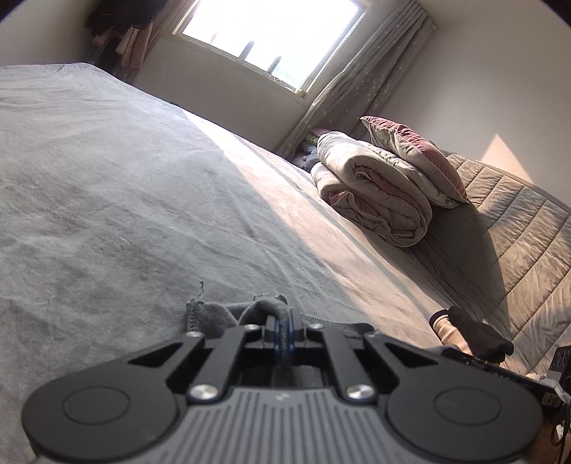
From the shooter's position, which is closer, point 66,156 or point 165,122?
point 66,156

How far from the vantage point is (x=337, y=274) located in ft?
1.507

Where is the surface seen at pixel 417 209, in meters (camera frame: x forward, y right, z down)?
(1.010, 0.572, -0.176)

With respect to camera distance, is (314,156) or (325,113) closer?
(314,156)

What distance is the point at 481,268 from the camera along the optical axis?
0.820m

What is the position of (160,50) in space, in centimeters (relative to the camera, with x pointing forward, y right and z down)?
(161.7, -103.1, -171.9)

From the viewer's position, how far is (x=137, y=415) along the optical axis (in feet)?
0.154

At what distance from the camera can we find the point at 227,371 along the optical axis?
2.80 inches

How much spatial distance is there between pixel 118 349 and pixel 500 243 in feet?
3.876

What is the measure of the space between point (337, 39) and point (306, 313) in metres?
2.685

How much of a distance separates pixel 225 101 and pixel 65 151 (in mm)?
2087

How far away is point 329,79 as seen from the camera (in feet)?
6.596

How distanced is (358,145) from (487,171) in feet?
2.307

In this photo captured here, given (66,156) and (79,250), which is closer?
(79,250)

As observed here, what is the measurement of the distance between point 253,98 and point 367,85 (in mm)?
1042

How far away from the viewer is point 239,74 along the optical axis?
1919 mm

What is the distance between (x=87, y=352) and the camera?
12.3 cm

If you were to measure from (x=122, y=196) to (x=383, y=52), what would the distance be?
254.6 centimetres

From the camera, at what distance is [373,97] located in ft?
6.800

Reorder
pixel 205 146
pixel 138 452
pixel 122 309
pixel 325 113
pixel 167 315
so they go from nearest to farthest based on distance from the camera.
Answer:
pixel 138 452, pixel 122 309, pixel 167 315, pixel 205 146, pixel 325 113

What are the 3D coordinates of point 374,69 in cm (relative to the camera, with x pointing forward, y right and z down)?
(191.1, 85.4, -165.7)

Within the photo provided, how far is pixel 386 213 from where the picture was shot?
3.323 feet

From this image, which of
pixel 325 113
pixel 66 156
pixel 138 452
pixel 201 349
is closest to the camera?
pixel 138 452
